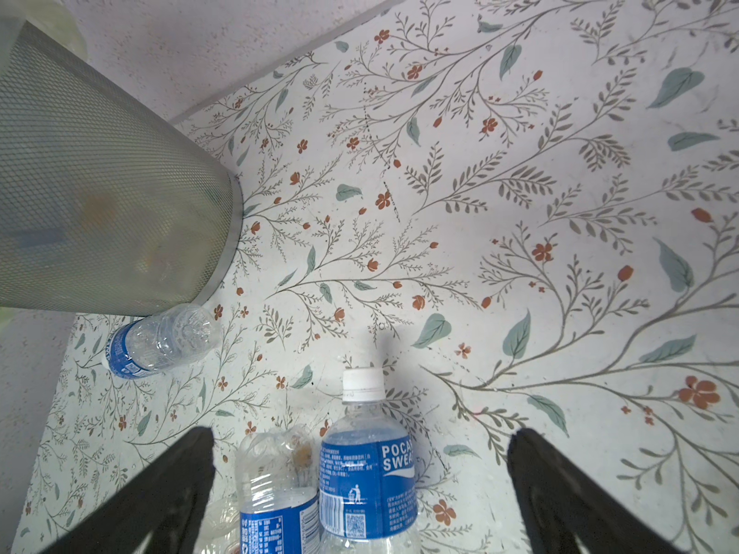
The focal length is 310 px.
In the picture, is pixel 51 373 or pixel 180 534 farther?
pixel 51 373

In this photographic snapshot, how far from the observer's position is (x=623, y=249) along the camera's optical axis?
206 millimetres

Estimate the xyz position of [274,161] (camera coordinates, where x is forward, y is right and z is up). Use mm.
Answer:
(392, -123, 138)

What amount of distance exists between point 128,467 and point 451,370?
427 mm

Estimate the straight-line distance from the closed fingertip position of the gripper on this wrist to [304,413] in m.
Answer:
0.215

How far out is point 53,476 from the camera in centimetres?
46.3

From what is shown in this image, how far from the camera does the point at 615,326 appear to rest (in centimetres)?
19.9

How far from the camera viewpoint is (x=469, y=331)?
0.239 meters

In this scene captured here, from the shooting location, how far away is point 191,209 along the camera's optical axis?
336mm

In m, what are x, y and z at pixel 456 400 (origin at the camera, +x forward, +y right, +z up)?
(0.232, 0.064, -0.085)

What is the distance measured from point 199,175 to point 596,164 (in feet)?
1.249

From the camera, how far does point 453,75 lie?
0.298 meters

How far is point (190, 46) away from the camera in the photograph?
463 mm

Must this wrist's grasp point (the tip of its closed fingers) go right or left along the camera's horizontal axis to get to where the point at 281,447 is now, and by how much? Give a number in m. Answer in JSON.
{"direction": "left", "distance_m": 0.079}

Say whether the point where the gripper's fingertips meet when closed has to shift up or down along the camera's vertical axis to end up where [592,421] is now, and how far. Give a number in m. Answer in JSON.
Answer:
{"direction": "down", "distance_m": 0.033}

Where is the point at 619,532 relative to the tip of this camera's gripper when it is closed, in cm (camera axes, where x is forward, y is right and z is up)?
(-3.5, 4.9, 0.4)

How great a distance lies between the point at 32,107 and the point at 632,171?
424mm

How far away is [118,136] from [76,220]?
7.7 cm

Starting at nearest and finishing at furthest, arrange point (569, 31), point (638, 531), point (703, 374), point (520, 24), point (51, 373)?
point (638, 531) → point (703, 374) → point (569, 31) → point (520, 24) → point (51, 373)

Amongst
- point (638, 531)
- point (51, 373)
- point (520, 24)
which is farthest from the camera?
point (51, 373)

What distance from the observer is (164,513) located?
0.074m

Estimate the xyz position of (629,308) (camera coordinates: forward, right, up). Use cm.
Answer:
(19.8, 16.3, -1.8)

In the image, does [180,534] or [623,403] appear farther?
[623,403]

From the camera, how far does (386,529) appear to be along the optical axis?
0.183 m

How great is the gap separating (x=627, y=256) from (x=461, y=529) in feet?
0.660

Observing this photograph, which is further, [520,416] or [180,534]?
[520,416]

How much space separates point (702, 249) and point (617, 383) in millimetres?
90
